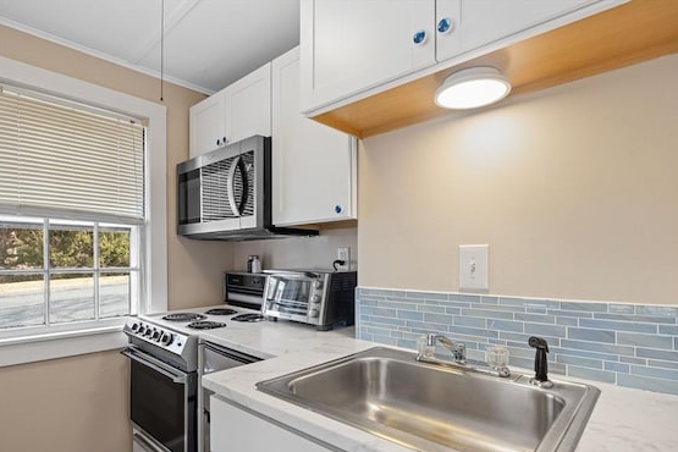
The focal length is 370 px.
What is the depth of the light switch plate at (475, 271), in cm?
121.6
